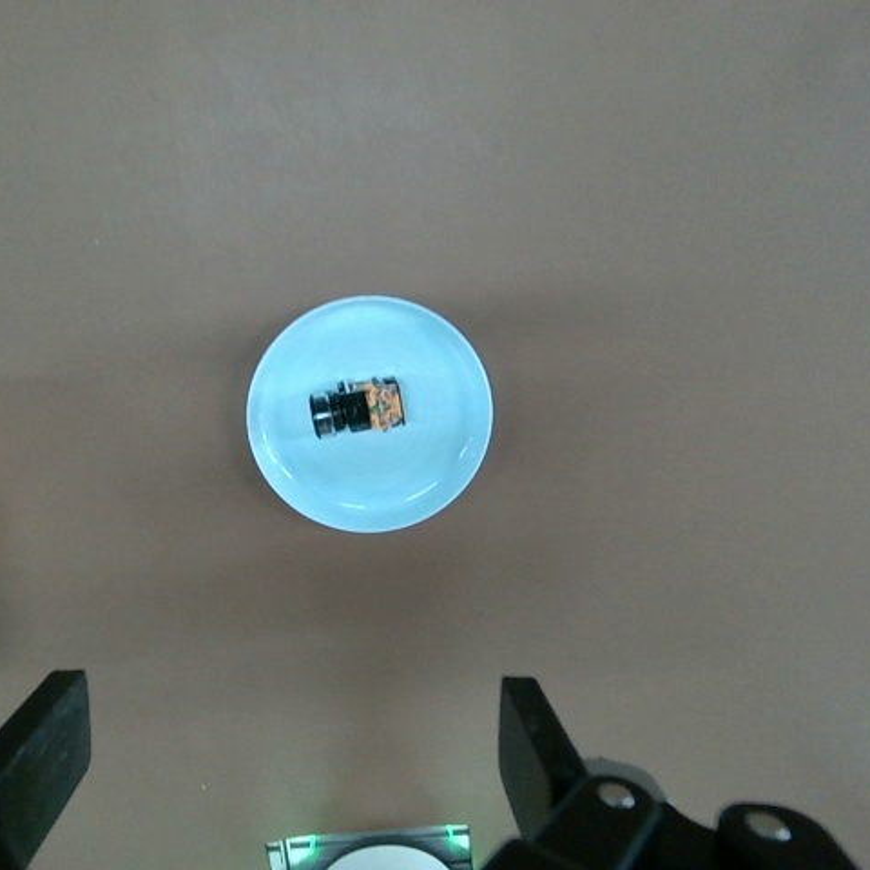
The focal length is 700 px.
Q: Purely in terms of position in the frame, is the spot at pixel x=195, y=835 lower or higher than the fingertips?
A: lower
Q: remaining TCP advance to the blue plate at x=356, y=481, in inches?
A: 15.6
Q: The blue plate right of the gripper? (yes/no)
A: yes
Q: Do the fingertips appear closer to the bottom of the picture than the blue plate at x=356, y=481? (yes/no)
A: yes
